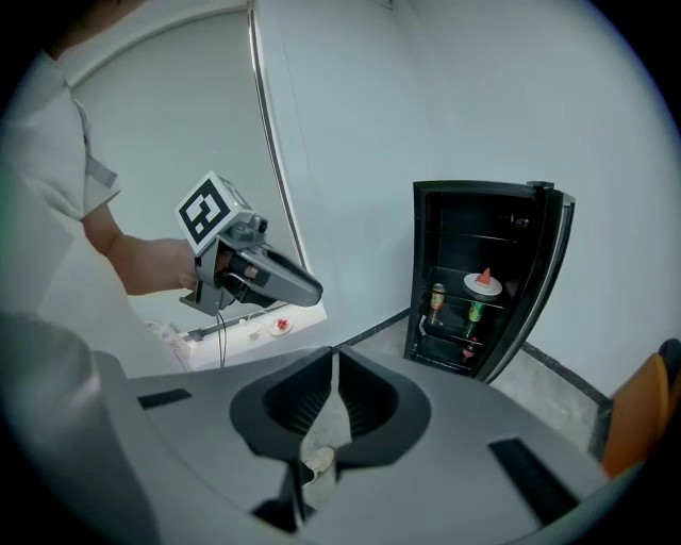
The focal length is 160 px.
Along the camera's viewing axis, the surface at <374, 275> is 0.935 metres out.
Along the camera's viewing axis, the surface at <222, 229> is 0.131 metres out.
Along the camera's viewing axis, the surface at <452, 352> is 0.687 metres out.
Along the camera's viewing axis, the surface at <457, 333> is 0.684 metres out.
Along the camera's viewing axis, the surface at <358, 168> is 0.690 metres out.
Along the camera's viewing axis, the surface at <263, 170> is 0.666 metres out.
